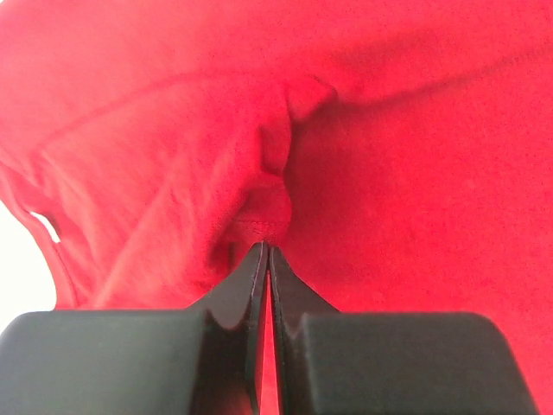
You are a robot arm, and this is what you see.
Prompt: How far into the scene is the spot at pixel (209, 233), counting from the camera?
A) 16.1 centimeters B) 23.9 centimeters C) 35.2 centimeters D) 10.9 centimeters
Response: A

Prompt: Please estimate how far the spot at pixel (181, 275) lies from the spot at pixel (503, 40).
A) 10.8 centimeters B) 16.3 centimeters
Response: B

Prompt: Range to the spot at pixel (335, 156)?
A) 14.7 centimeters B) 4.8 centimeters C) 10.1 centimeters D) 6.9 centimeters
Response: A

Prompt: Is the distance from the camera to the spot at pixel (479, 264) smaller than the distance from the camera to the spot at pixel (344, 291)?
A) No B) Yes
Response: B

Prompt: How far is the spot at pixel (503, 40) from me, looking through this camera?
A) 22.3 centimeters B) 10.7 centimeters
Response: B

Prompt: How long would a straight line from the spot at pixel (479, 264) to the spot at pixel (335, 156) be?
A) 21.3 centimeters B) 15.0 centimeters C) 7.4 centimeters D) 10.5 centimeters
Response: C

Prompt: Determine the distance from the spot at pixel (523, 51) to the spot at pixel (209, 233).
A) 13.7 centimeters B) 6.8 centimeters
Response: A

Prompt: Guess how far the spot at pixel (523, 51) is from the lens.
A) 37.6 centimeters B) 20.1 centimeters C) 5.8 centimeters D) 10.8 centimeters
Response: D

